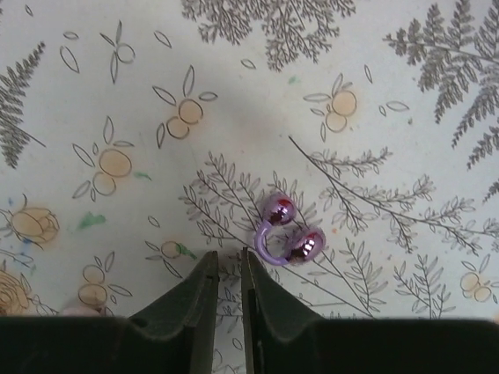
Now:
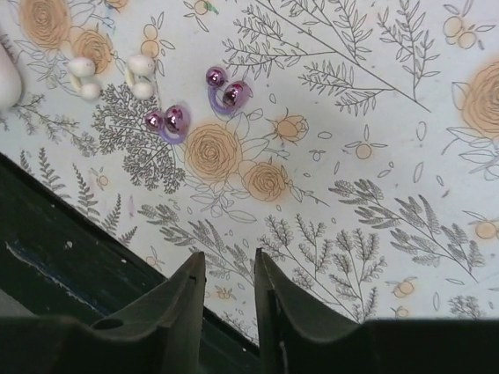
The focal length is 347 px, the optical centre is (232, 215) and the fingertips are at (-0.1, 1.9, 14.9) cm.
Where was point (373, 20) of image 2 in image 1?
[389, 273]
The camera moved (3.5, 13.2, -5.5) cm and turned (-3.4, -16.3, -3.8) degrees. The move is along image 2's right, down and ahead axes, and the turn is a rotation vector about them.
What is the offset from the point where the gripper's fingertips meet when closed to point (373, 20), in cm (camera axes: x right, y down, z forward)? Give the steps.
Match in image 1: (389, 273)
Lens distortion: small
With the camera's turn undone = (389, 273) rotated by (3.4, 16.3, 3.8) degrees = (522, 277)
Shift in y = 277 - 20 = 257 px
Pixels from centre = 277 - 215 = 62 px
Depth = (focal length × move down - pixels from centre × move ahead) / shift = (347 × 13.2 - 62 × (-5.5)) / 257 = (4580.4 - (-341)) / 257 = 4921.4 / 257 = 19.1 cm
Right of the camera ≈ 7.9 cm
Down from the camera ≈ -10.9 cm
Offset = (right, down, depth) - fingertips = (7.9, -10.9, 19.1) - (-0.1, 1.9, 14.9) = (8.0, -12.8, 4.2) cm
Between the fingers? no
